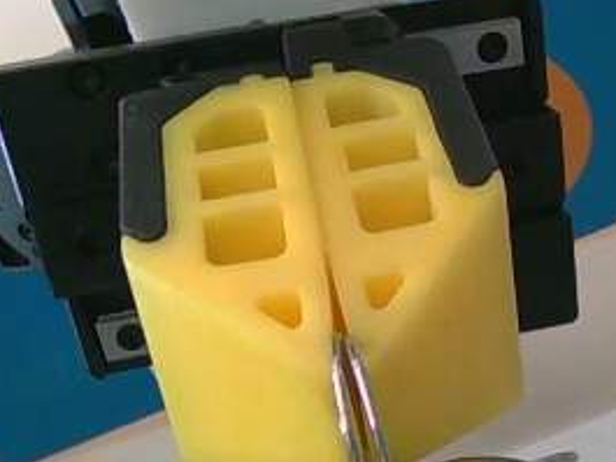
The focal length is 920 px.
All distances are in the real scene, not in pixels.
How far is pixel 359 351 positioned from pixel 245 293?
0.65 inches

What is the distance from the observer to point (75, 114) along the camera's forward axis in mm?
163

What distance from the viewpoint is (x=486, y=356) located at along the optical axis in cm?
11.4

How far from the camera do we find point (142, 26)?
171 millimetres

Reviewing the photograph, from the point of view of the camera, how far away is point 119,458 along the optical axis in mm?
837

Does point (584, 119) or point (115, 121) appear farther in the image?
point (584, 119)

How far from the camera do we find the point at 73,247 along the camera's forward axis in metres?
0.173

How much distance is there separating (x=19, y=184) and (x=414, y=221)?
3.12 inches

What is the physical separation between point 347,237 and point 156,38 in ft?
0.249

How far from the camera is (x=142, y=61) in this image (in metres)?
0.161

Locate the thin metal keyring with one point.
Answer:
(361, 416)

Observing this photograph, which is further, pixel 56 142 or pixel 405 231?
pixel 56 142

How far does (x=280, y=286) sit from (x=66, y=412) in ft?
2.492

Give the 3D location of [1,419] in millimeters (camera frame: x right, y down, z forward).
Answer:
(-266, 166, 828)

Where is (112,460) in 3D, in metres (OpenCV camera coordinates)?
(-0.174, 0.208, 0.838)

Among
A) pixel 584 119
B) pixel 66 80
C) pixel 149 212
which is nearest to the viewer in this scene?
pixel 149 212

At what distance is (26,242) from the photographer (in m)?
0.294

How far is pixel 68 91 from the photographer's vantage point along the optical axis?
6.36 inches
